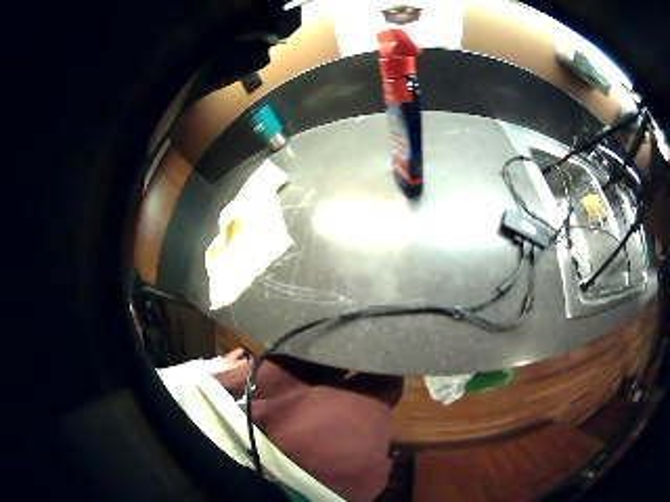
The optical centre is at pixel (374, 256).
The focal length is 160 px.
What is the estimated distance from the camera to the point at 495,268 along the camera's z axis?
19.3 centimetres

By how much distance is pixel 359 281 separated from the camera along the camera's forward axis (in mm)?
234

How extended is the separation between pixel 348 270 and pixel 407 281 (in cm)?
9.0

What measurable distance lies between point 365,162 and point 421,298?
0.30 metres

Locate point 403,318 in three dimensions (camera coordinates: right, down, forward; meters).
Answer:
(0.038, 0.085, 0.205)

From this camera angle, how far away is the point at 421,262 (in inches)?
8.69

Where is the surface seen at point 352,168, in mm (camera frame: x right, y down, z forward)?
(-48, -192, 315)

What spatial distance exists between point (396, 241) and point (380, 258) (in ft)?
0.12

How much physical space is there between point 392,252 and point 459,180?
0.603 ft

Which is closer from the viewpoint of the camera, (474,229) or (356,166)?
(474,229)

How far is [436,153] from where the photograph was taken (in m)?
0.28

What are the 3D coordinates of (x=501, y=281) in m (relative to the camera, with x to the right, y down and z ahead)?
(0.181, 0.036, 0.186)

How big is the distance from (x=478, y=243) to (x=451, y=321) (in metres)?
0.12

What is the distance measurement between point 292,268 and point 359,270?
130 mm

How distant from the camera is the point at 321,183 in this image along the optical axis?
0.32 meters

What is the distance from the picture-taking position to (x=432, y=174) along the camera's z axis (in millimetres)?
265

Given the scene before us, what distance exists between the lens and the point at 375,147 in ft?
1.07

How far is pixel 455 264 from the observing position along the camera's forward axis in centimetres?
20.9

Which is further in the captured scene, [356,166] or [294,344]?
[356,166]

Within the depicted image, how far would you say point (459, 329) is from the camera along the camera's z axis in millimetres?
182
